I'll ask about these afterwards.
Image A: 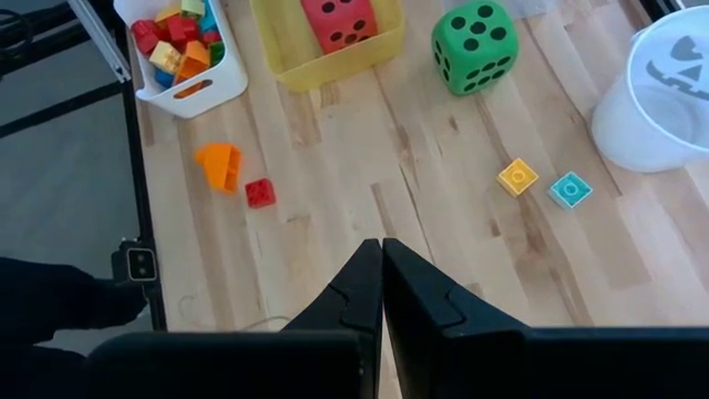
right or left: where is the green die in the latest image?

right

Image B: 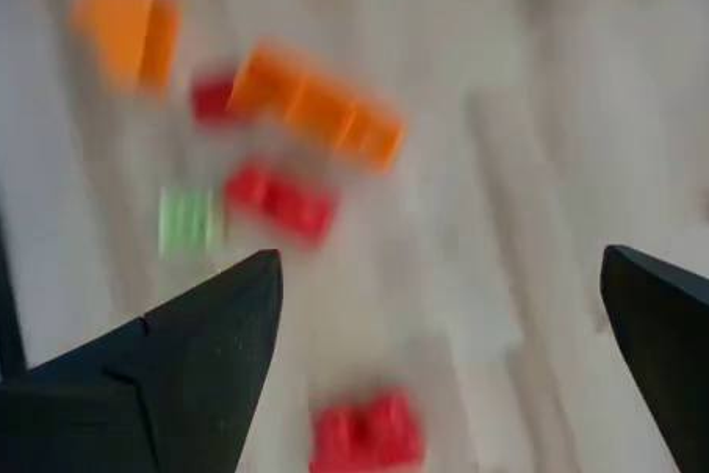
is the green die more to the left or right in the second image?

left

